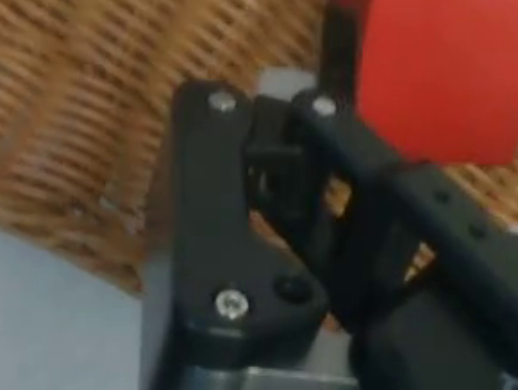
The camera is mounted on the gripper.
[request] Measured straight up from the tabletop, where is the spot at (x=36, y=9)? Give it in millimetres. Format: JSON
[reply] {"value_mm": 16}
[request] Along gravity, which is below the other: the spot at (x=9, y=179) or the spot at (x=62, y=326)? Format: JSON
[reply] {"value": "spot at (x=62, y=326)"}
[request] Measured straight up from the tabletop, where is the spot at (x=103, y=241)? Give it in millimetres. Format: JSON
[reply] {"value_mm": 60}
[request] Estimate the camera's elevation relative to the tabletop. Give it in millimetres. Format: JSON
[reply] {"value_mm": 324}
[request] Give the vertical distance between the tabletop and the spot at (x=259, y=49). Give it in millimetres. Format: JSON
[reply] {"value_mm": 16}
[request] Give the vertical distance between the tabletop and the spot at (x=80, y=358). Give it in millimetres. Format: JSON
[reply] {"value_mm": 0}
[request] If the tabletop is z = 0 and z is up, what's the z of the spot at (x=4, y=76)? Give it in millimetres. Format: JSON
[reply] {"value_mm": 25}
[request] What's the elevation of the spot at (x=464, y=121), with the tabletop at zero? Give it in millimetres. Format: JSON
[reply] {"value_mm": 66}
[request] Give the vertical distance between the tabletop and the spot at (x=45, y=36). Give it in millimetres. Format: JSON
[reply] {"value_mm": 16}
